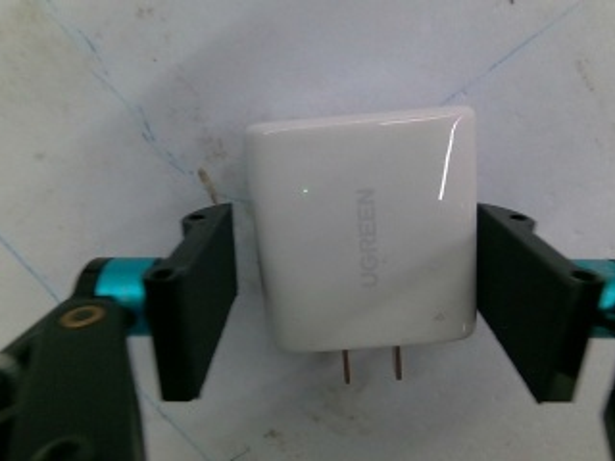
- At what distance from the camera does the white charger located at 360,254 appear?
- ~0.089 metres.
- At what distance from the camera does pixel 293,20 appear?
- ~0.097 metres.
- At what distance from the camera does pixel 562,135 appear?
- ~0.099 metres.
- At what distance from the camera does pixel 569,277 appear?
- ~0.064 metres.
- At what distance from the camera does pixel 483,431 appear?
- ~0.118 metres.
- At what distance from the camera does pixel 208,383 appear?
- ~0.118 metres.
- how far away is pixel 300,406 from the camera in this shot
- ~0.119 metres.
